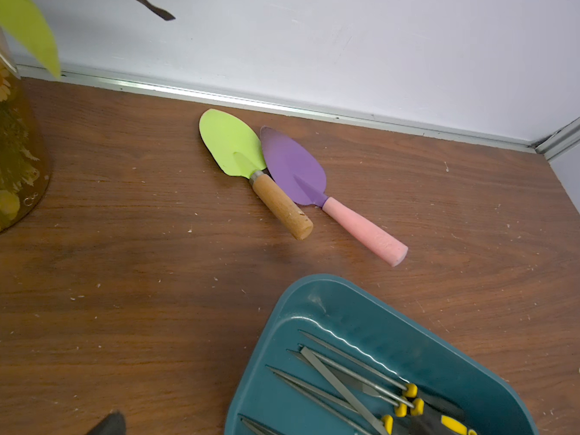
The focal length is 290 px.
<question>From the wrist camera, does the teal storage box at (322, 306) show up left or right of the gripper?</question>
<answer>I'm going with right.</answer>
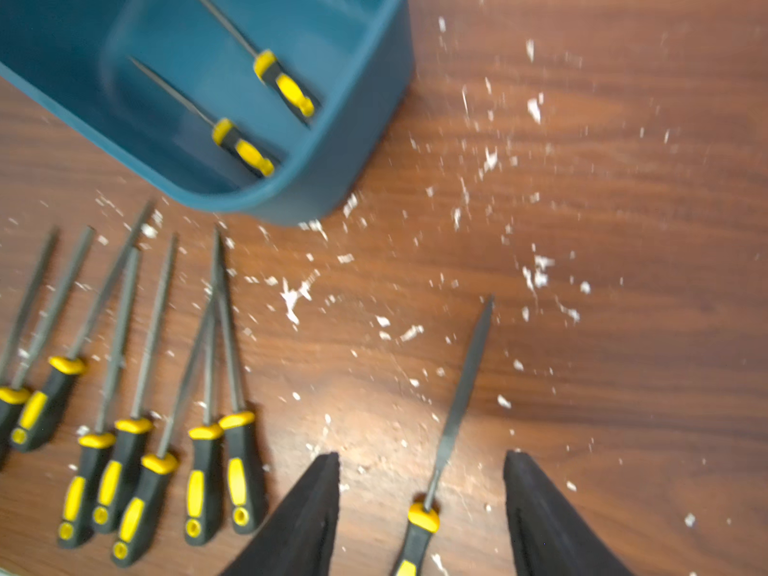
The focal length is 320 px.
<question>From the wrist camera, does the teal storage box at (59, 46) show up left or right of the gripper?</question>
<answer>I'm going with left.</answer>
